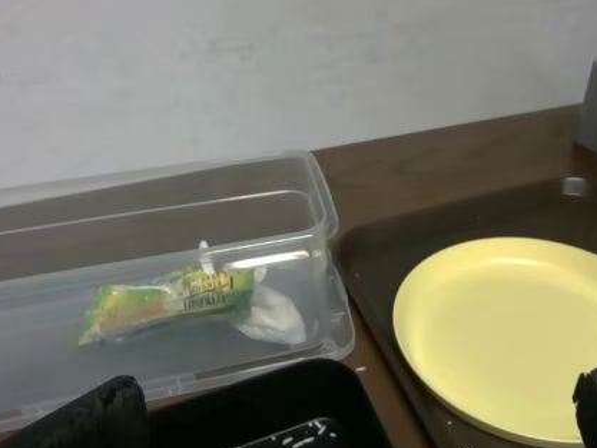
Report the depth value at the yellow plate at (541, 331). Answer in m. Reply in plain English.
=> From where the picture was taken, the yellow plate at (541, 331) is about 0.301 meters away.
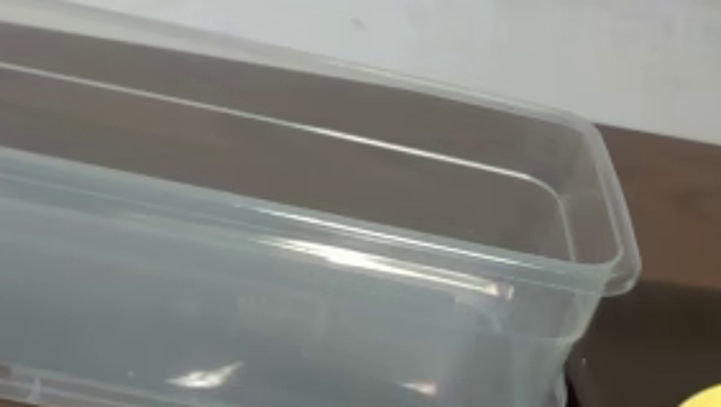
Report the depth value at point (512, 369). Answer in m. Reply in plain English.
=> From where the picture was taken, point (512, 369) is about 0.294 meters away.
